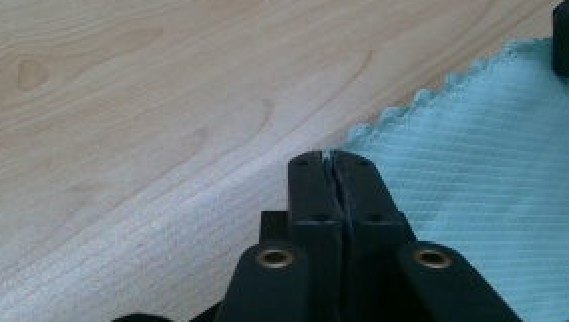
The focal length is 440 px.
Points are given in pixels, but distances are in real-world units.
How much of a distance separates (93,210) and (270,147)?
72 millimetres

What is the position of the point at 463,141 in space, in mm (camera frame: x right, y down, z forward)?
(55, -6, 133)

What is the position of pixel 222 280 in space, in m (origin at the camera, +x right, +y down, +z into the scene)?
(-0.021, 0.041, 0.150)

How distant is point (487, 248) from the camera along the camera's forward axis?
0.16 meters

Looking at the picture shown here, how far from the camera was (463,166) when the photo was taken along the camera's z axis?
0.441 feet

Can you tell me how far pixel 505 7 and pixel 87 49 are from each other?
240 mm

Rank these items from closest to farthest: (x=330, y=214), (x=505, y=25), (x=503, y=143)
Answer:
(x=330, y=214), (x=503, y=143), (x=505, y=25)

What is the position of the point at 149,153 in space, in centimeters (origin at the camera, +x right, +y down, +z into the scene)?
(-5.2, -0.3, 16.9)

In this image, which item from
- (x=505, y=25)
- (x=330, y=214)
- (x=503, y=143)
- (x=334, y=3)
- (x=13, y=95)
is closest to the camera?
(x=330, y=214)

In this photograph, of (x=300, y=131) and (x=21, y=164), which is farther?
(x=300, y=131)

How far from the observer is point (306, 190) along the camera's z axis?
8.9 cm

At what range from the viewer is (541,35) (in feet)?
0.86

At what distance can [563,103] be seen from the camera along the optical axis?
0.498 ft

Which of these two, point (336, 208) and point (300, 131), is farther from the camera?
point (300, 131)

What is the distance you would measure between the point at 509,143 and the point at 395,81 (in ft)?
0.27

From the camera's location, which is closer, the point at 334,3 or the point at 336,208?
the point at 336,208

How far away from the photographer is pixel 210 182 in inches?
6.62

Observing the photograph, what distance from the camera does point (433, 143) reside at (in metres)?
0.12

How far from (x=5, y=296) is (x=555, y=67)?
186 millimetres

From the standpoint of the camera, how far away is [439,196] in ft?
0.42

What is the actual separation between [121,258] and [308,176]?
0.09 m

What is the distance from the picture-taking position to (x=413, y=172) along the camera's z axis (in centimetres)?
11.9

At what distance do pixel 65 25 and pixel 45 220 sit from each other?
0.09m
